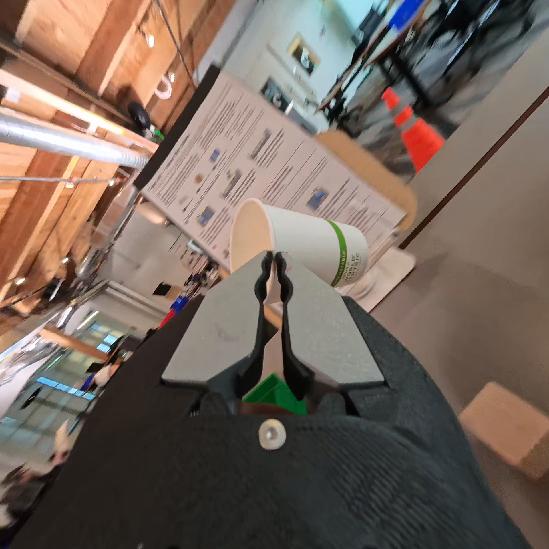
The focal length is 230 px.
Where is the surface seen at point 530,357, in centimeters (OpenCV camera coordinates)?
(29.5, 9.6, 26.5)

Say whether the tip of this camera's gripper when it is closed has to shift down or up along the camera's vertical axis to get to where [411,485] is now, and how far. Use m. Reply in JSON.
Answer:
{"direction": "down", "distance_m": 0.054}

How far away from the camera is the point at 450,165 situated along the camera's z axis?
55.4cm

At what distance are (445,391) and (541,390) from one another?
91mm

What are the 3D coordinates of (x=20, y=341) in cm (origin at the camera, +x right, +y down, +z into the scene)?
(-467.8, 123.0, 424.2)

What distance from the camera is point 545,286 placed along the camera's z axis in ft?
0.95

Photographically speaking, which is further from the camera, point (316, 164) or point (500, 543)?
point (316, 164)

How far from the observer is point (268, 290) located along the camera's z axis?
0.505 ft

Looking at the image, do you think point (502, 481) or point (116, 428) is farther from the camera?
point (502, 481)

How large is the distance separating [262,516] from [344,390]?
0.108 ft

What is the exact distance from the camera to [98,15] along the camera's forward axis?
8.864 feet

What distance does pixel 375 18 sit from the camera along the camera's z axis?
4091 millimetres

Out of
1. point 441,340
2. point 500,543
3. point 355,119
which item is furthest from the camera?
point 355,119

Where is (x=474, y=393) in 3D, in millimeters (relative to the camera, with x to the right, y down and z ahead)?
(248, 148, 285)

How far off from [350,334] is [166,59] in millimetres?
5622

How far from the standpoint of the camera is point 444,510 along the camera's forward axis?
1.57 inches

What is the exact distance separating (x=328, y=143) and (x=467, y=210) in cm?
30.0

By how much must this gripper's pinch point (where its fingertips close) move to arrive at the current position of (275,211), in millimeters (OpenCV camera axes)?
(1, -31, 13)

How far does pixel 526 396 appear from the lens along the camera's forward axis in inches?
9.87

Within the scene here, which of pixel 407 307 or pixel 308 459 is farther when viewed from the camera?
pixel 407 307

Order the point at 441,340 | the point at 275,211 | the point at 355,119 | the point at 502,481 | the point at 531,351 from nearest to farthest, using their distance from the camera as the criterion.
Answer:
the point at 275,211 → the point at 502,481 → the point at 531,351 → the point at 441,340 → the point at 355,119

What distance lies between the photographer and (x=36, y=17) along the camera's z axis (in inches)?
86.27

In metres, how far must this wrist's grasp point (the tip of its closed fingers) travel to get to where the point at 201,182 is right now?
0.38

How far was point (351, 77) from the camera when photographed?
348.7 cm

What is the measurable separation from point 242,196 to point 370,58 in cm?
313.5

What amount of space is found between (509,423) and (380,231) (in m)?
0.29

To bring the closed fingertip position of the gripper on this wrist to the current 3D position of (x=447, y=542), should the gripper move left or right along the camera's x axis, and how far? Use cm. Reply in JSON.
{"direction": "right", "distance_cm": 2.8}
